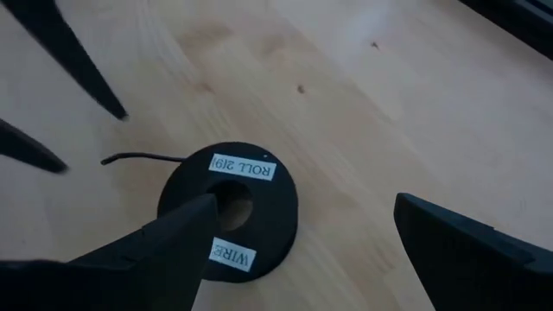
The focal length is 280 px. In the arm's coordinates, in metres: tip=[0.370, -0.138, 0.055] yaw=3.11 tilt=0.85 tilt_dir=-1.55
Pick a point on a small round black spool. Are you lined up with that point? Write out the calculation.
Small round black spool: at (265, 234)
Going straight down, the gripper lands at: (303, 235)
Error right in the picture ≈ -0.017 m
Error up in the picture ≈ -0.007 m
Picture right, in the arm's axes = (cos(yaw), sin(yaw)) = (cos(3.11), sin(3.11)) = (-1.000, 0.032)
Picture up, in the arm's axes = (-sin(yaw), cos(yaw)) = (-0.032, -1.000)
Move = error right × picture right + error up × picture up = -0.017 × (-1.000, 0.032) + (-0.007) × (-0.032, -1.000) = (0.017, 0.006) m
Goal = tip + move = (0.370, -0.138) + (0.017, 0.006) = (0.387, -0.132) m
Distance to move = √(0.017² + 0.006²) = 0.018 m
Lined up (within 0.02 m)? 0.018 < 0.02, so yes
